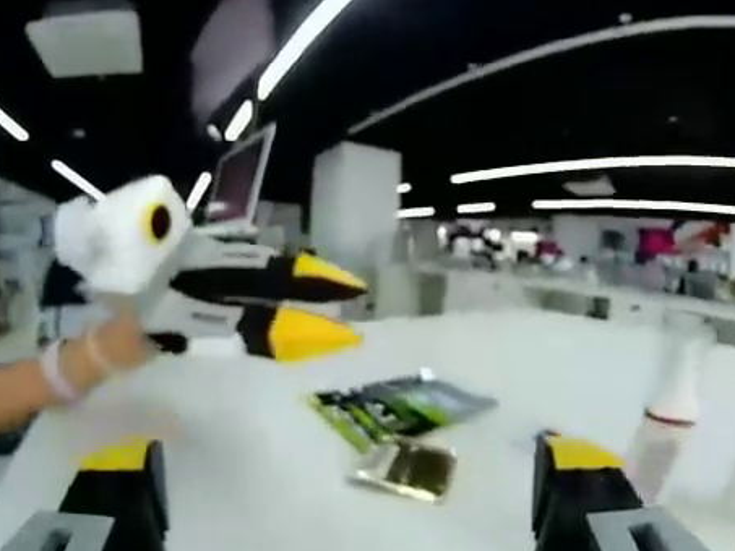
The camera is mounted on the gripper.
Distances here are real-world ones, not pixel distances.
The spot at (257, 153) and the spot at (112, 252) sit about 64.1 centimetres from each other.
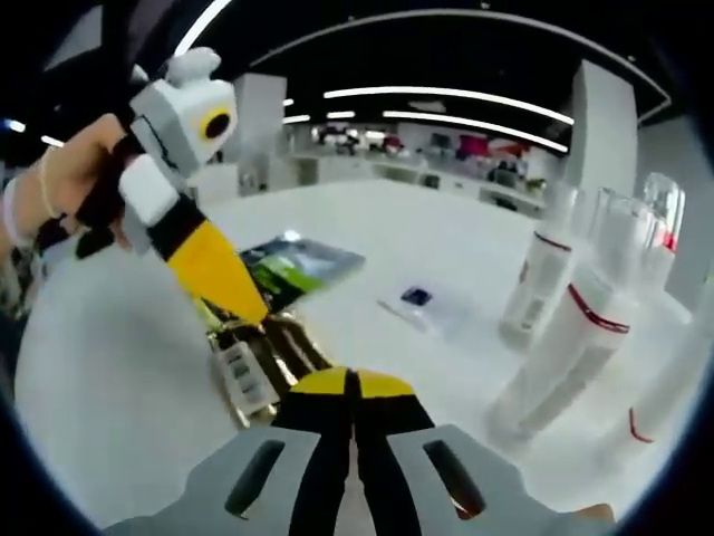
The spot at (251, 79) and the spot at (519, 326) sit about 481.3 centimetres from each other.
